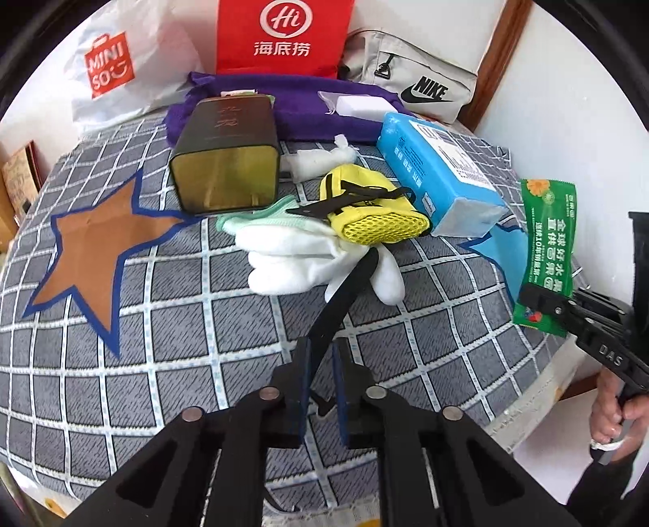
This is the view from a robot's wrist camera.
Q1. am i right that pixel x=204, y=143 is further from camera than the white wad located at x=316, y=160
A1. no

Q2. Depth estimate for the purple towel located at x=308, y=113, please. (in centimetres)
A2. Roughly 23.6 cm.

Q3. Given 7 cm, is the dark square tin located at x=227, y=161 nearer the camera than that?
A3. no

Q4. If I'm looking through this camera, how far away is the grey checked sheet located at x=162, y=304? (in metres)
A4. 0.138 m or so.

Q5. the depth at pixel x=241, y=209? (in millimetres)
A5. It's 191 mm away.

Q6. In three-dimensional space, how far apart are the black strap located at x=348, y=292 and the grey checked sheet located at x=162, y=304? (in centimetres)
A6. Around 12.0 cm.

